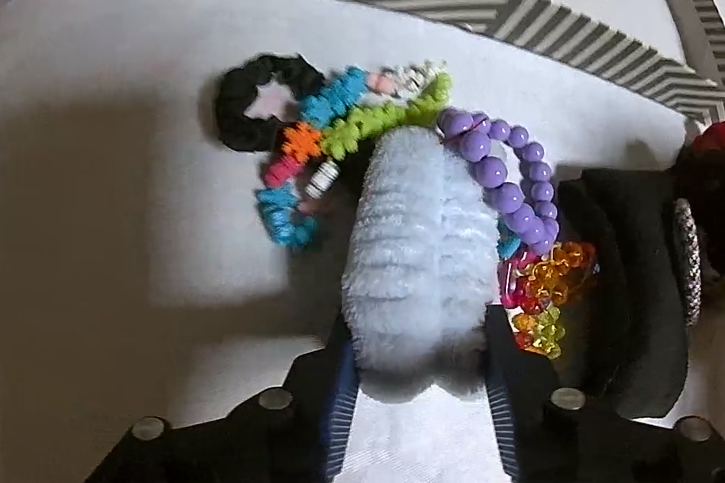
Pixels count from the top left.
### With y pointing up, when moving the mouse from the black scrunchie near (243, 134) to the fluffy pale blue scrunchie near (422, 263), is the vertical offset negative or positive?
negative

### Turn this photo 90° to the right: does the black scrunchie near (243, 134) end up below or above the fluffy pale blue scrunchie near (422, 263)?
above

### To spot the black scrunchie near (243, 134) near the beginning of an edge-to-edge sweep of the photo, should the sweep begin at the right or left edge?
left

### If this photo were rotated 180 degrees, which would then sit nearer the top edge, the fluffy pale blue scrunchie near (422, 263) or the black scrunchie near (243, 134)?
the fluffy pale blue scrunchie

